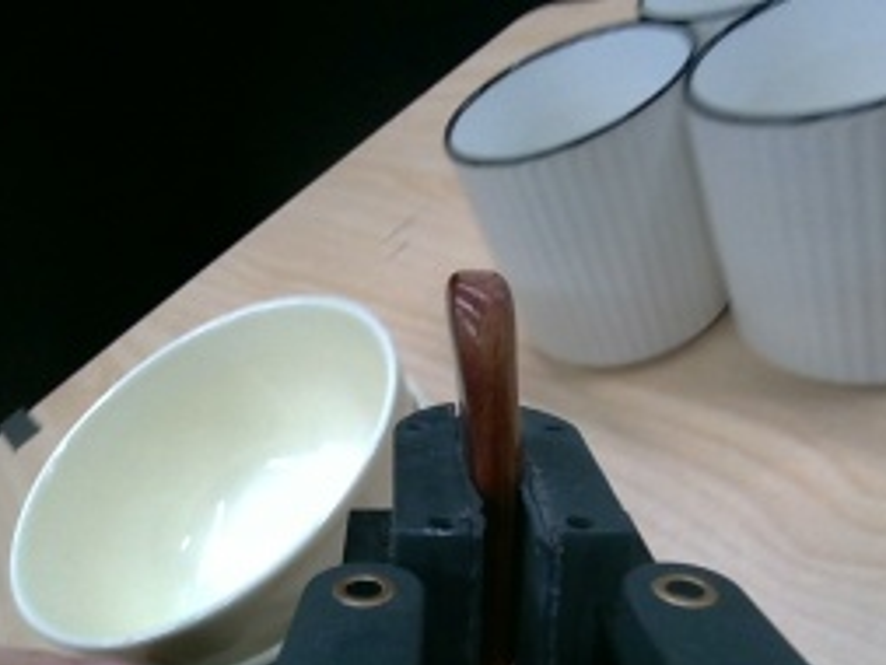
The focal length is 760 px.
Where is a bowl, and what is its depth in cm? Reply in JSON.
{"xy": [201, 481], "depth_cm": 25.9}
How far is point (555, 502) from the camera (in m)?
0.081
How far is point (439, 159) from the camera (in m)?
0.500
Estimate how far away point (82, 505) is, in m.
0.234
